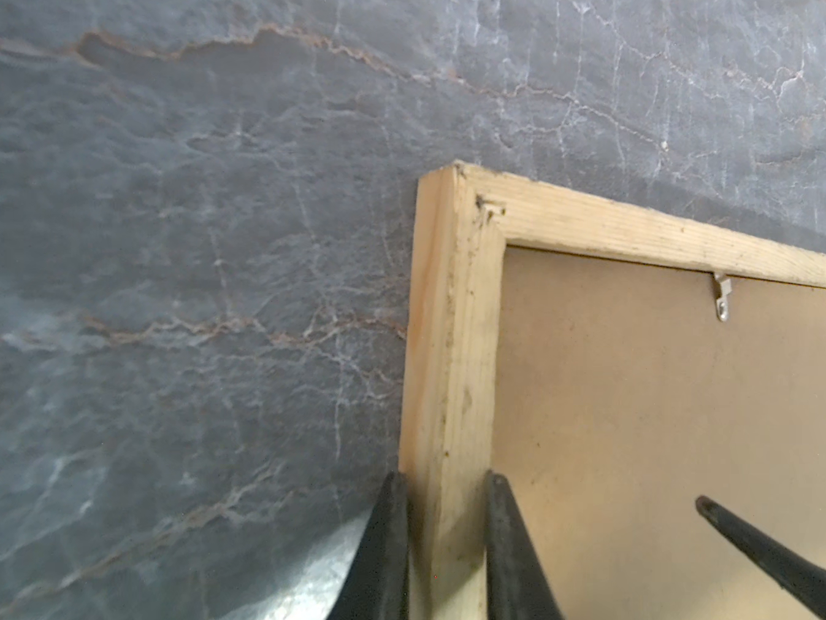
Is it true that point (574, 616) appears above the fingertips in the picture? No
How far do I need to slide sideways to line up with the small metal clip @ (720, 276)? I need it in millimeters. 111 millimeters to the right
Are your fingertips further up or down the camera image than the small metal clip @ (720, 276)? Down
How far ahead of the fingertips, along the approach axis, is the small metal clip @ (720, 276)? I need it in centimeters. Approx. 8.3 centimeters
